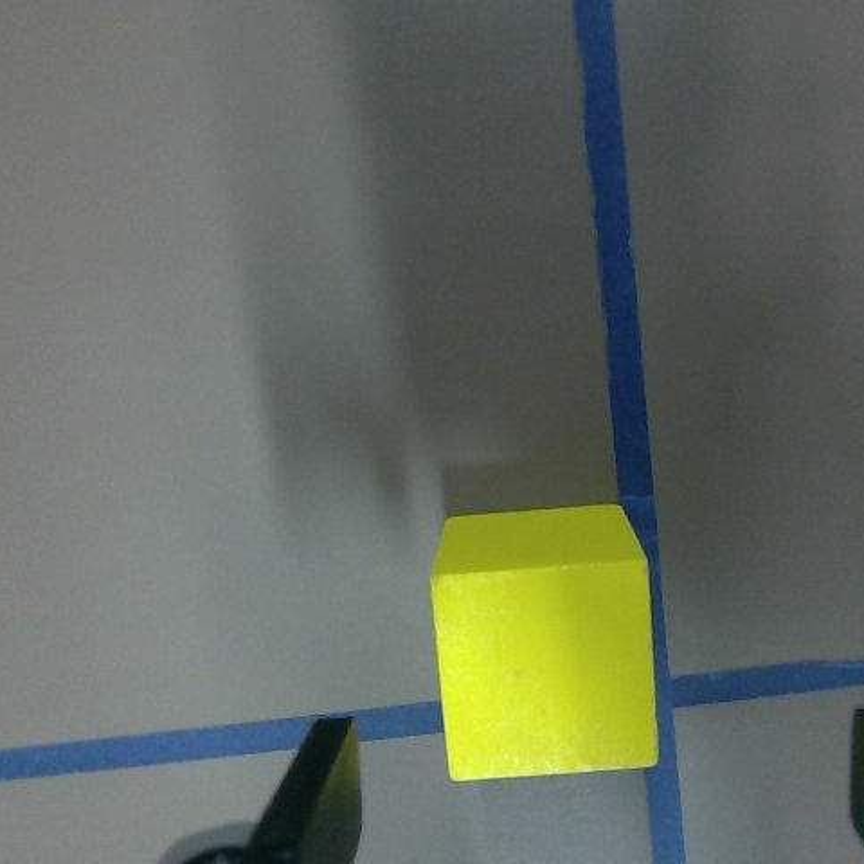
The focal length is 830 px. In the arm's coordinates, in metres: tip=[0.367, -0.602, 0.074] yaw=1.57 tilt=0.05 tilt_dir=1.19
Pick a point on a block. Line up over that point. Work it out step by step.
Block: at (544, 666)
Spot straight below the gripper: (585, 667)
Gap right in the picture ~ -0.010 m
Gap up in the picture ~ 0.000 m
Picture right, in the arm's axes = (cos(yaw), sin(yaw)) = (cos(1.57), sin(1.57)) = (0.001, 1.000)
Picture up, in the arm's axes = (-sin(yaw), cos(yaw)) = (-1.000, 0.001)
Move = gap right * picture right + gap up * picture up = -0.010 * (0.001, 1.000) + 0.000 * (-1.000, 0.001) = (0.000, -0.010) m
New position = tip + move = (0.367, -0.602) + (0.000, -0.010) = (0.367, -0.612) m
Length of the move = sqrt(0.000**2 + (-0.010)**2) = 0.010 m
Lined up before the move (within 0.02 m)? 0.010 < 0.02, so yes
